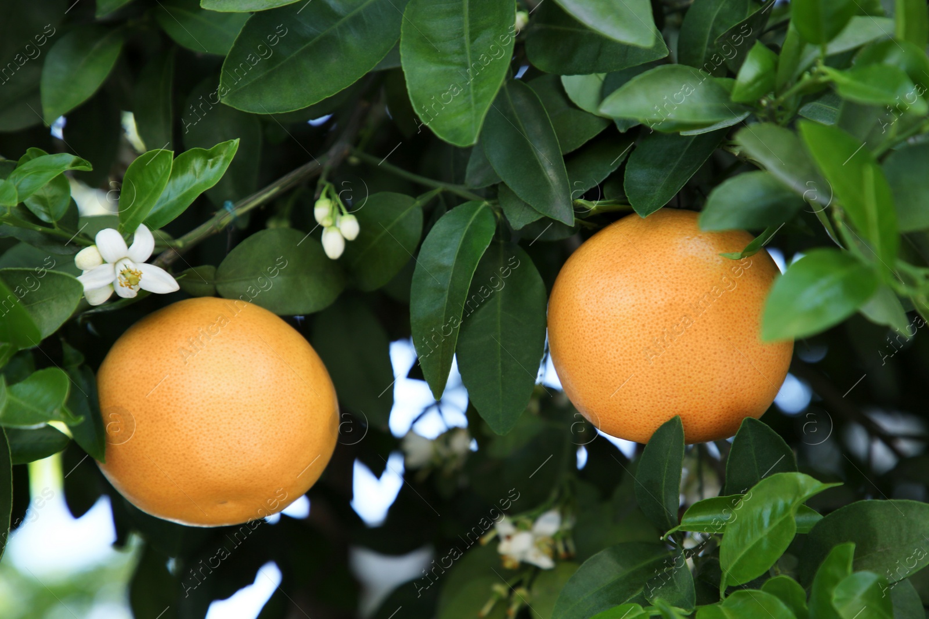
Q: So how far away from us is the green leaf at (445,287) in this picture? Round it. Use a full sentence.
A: The estimated depth of the green leaf at (445,287) from the camera is 0.40 metres.
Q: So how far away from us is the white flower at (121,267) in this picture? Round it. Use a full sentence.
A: The estimated depth of the white flower at (121,267) from the camera is 0.38 metres.
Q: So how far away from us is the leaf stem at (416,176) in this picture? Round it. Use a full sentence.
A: The estimated depth of the leaf stem at (416,176) from the camera is 0.46 metres.
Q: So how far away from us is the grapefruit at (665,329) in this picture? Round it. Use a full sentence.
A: The estimated depth of the grapefruit at (665,329) from the camera is 0.37 metres.
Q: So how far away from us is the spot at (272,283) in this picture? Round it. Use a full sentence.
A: The estimated depth of the spot at (272,283) from the camera is 0.43 metres.
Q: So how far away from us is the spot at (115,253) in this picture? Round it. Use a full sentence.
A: The estimated depth of the spot at (115,253) from the camera is 0.37 metres.
